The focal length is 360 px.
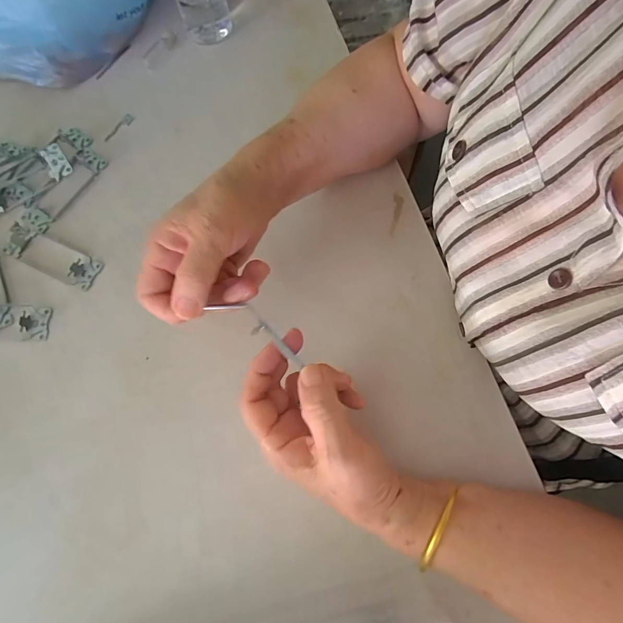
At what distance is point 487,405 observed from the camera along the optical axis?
31.9cm

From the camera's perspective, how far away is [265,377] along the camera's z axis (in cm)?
26.5

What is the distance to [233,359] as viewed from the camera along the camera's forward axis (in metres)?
0.335

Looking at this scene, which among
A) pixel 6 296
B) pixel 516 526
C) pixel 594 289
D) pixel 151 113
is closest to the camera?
pixel 594 289

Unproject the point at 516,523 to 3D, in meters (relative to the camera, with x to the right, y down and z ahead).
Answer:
(0.146, 0.152, 0.252)

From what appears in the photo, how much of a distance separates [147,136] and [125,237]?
0.432 feet

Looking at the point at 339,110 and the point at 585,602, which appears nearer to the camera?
the point at 585,602

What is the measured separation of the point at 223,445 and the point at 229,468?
0.069 ft

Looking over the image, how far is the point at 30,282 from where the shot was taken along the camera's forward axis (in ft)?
1.221

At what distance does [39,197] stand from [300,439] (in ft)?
1.253

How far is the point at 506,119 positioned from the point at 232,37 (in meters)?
0.393

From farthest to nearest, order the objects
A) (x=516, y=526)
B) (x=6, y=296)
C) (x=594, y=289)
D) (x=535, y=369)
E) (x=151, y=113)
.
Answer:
(x=151, y=113), (x=6, y=296), (x=516, y=526), (x=535, y=369), (x=594, y=289)

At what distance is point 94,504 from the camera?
1.029 feet

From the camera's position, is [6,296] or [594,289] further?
[6,296]

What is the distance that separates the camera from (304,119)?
316 mm

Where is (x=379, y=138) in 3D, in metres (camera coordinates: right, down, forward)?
(0.066, -0.169, 0.359)

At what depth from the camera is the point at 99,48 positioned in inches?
17.39

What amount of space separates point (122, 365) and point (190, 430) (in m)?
0.092

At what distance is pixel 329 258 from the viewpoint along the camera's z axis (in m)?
0.367

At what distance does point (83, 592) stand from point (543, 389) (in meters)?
0.380

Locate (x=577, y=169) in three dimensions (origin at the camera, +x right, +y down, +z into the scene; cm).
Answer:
(14.9, -7.9, 20.4)

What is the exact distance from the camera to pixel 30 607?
0.283 m

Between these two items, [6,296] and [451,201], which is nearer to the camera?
[451,201]
